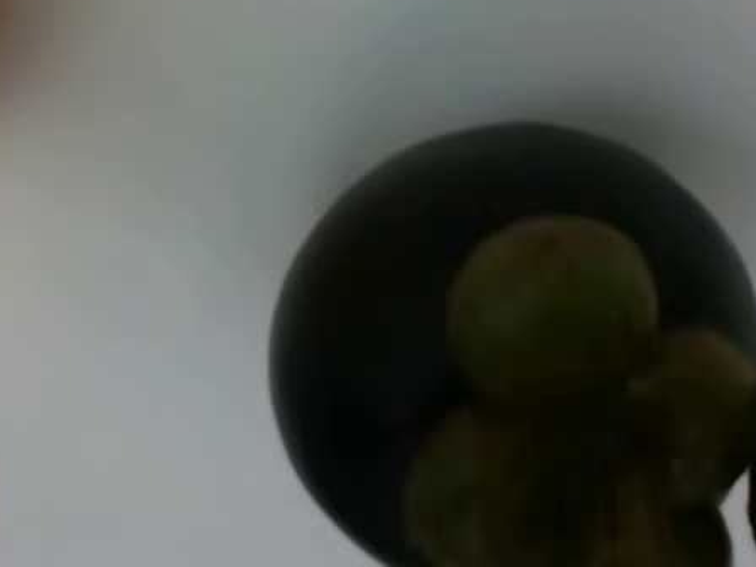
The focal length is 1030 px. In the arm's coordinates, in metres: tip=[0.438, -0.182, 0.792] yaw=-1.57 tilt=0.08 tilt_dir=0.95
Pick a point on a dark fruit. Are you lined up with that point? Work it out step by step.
Dark fruit: pixel (525, 350)
Where the gripper would land: (363, 383)
Error right in the image ≈ 0.018 m
Error up in the image ≈ 0.011 m
Image right, in the arm's axes = (cos(yaw), sin(yaw)) = (cos(-1.57), sin(-1.57)) = (0.001, -1.000)
Image up, in the arm's axes = (-sin(yaw), cos(yaw)) = (1.000, 0.001)
Move = error right × image right + error up × image up = 0.018 × (0.001, -1.000) + 0.011 × (1.000, 0.001) = (0.011, -0.018) m
New position = tip + move = (0.438, -0.182) + (0.011, -0.018) = (0.449, -0.200) m
Length of the move = √(0.011² + (-0.018)²) = 0.021 m
Lined up (within 0.02 m)? 0.021 ≥ 0.02, so no
